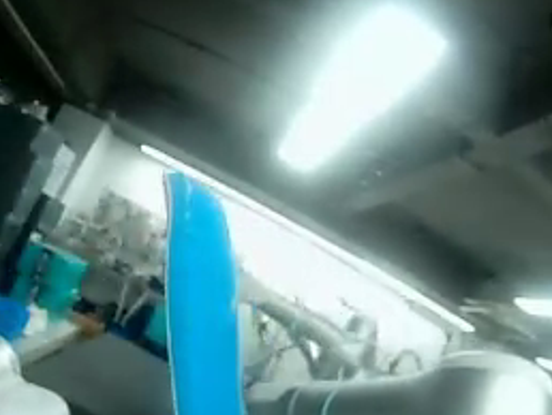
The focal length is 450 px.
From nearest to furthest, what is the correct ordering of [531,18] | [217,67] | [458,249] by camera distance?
[531,18] → [217,67] → [458,249]

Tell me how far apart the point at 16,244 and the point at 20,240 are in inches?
1.56

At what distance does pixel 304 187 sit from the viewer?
19.365ft

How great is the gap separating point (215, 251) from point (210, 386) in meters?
0.027

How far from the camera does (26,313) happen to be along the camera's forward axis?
4.613ft

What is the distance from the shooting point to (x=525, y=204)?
3709mm

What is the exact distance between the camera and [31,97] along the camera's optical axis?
5.459 meters

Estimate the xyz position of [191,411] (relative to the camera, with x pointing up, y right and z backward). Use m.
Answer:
(-0.039, -0.016, -0.080)

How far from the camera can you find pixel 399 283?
19.839ft

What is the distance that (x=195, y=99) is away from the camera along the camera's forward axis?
17.566 ft

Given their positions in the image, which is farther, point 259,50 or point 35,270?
point 259,50

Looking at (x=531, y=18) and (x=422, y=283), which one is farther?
(x=422, y=283)

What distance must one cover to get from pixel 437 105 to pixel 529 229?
175.2cm

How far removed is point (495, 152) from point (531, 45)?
100.3cm

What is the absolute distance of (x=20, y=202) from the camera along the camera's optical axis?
5.374 ft

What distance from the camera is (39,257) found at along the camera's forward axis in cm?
181.3

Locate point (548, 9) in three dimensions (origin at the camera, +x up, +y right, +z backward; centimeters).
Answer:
(112.3, 153.2, -200.0)
